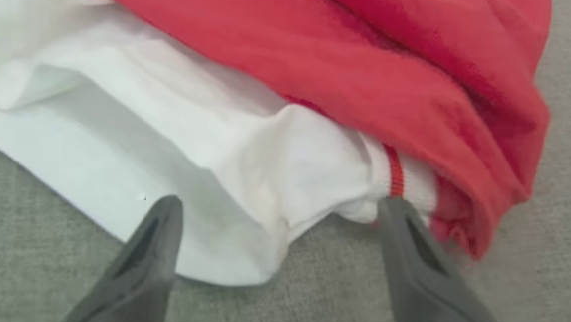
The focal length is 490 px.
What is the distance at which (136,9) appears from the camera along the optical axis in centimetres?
15.7

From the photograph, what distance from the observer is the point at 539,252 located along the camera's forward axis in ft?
0.501

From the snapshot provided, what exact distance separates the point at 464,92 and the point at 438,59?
0.014 m

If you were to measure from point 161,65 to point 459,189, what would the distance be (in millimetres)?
90

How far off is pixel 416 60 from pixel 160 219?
0.343ft

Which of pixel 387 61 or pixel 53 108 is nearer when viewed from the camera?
pixel 53 108

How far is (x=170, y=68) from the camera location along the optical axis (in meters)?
0.141

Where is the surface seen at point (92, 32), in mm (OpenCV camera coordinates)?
(-61, -41, 153)

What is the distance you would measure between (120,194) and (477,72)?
11.4 cm

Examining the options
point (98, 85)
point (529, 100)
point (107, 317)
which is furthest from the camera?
point (529, 100)

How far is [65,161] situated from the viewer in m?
0.123

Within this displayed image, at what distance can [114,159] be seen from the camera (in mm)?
125

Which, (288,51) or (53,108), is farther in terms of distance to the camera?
(288,51)

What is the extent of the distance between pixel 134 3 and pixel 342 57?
0.070m

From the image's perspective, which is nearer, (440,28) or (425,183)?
(425,183)

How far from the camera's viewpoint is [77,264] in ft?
0.364

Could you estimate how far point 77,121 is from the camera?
128mm

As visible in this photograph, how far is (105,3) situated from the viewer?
6.38 inches

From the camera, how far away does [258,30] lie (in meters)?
0.161

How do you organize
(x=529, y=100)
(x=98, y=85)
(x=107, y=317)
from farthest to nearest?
(x=529, y=100)
(x=98, y=85)
(x=107, y=317)

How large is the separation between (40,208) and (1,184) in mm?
12

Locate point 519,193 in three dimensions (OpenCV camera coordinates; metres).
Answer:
(0.070, 0.010, 0.145)

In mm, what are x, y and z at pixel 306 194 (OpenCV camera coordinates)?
(6, 9, 127)
